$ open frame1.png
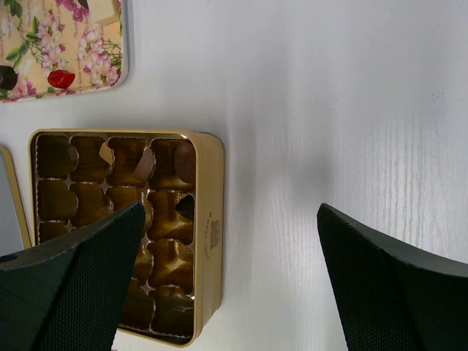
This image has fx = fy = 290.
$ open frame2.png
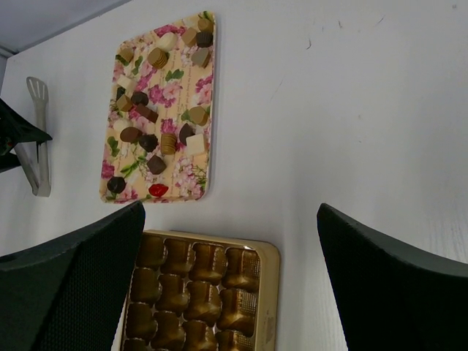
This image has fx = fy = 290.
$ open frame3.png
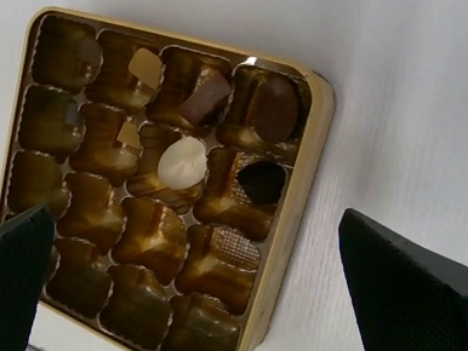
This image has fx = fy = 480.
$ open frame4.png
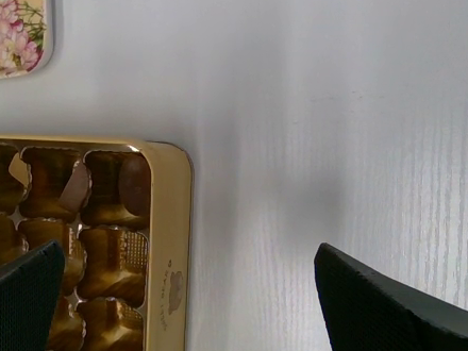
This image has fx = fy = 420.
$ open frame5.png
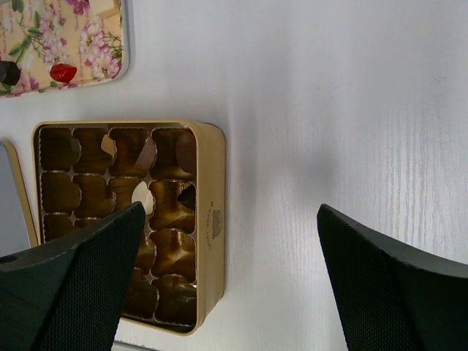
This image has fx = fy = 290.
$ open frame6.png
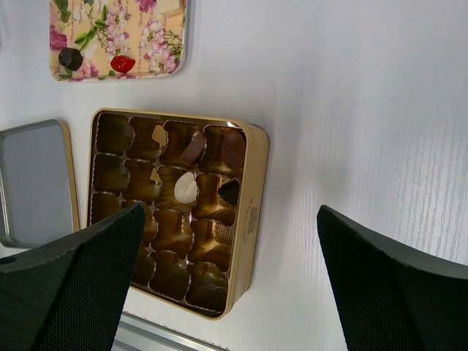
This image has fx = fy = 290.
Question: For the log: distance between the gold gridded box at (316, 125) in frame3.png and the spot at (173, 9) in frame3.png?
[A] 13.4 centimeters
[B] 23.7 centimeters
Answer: A

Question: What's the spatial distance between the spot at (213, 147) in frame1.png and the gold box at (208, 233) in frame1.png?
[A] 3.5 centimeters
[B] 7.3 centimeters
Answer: B

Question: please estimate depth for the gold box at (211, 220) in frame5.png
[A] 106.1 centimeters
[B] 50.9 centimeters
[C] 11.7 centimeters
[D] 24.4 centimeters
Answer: D

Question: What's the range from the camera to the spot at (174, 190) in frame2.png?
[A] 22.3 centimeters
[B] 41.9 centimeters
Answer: B

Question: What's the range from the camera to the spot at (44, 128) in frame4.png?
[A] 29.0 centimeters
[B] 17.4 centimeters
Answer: A

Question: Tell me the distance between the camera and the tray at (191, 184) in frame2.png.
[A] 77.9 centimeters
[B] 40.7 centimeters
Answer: B

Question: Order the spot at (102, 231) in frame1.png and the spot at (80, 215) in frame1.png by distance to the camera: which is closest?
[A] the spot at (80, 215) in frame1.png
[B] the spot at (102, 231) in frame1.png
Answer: B

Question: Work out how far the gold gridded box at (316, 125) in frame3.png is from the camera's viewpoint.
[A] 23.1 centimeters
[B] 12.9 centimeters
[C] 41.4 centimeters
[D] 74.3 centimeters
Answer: A

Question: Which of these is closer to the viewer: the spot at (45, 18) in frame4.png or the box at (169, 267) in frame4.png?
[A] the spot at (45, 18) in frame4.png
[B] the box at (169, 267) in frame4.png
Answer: B

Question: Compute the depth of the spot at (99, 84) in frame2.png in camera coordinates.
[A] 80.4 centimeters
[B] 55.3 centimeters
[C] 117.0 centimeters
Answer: B

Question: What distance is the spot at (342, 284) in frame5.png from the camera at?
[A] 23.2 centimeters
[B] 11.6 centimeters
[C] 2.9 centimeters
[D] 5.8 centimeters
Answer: B

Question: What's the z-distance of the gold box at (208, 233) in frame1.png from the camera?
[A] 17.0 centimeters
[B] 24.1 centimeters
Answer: B

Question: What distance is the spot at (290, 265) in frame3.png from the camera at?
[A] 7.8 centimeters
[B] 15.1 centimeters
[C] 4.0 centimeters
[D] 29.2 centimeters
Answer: D

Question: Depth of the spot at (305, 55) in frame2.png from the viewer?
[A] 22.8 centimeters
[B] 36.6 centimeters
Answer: B

